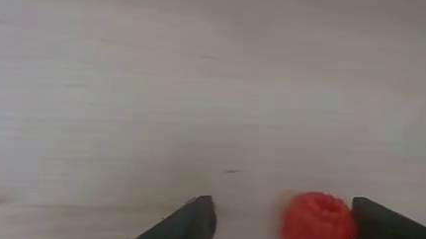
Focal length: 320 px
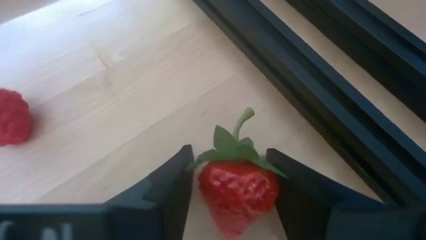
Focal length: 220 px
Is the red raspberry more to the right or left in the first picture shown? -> right
